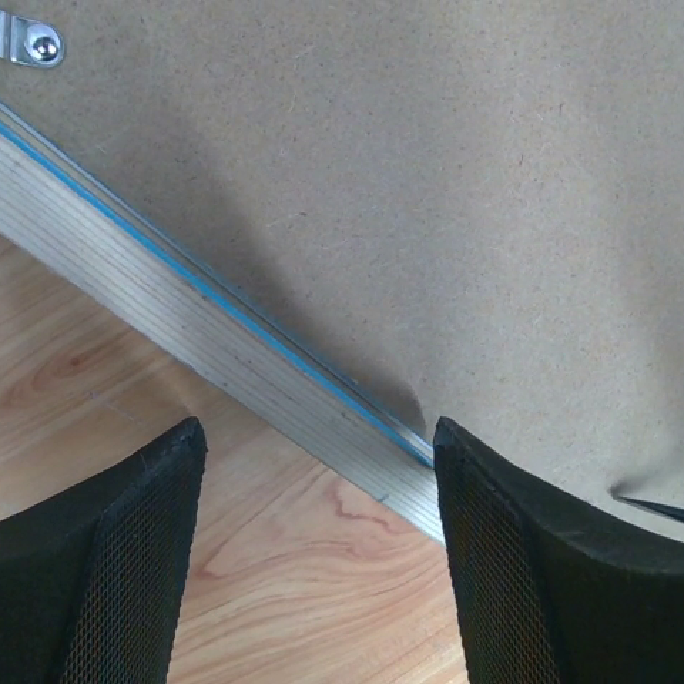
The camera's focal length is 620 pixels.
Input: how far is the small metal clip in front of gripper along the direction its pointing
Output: 3.5 centimetres.
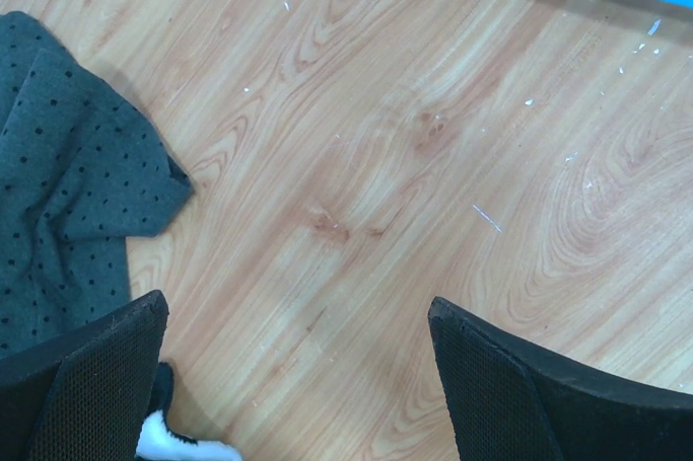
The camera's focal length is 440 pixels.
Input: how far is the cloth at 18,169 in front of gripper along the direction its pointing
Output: 14.5 centimetres.
